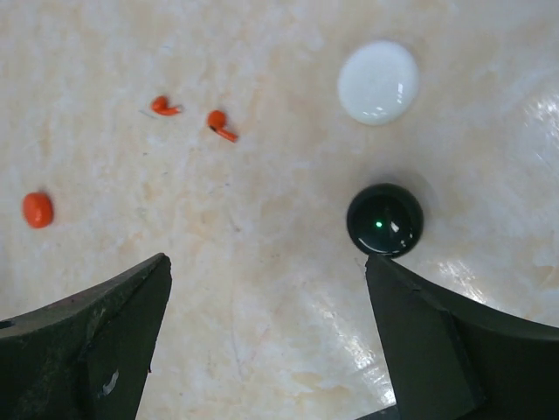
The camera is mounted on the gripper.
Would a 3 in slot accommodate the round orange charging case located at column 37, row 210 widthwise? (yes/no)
yes
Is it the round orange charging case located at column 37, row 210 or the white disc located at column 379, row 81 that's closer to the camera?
the white disc
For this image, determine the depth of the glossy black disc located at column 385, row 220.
about 0.211 m
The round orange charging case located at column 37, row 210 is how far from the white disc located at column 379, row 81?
about 0.452 m
